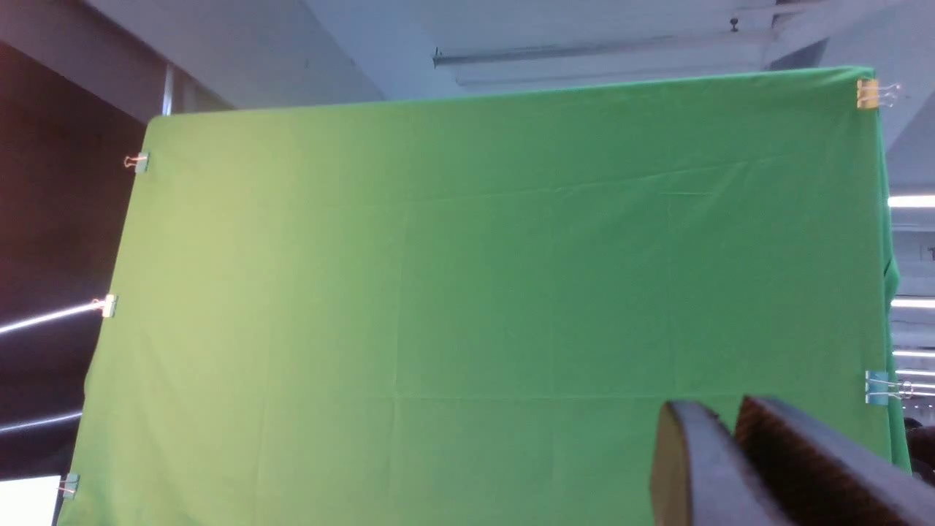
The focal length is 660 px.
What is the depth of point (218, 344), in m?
0.712
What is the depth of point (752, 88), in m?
0.622
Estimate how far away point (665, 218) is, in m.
0.616
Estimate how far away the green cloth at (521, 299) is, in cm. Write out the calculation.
True size ≈ 80.8 cm
Opposite edges: (103, 305), (894, 295)
Size in pixels = √((894 - 103)² + (305 - 295)²) = 791 px
Distance from the camera = focal length · true size / size in pixels = 660 · 80.8 / 791 = 67.4 cm
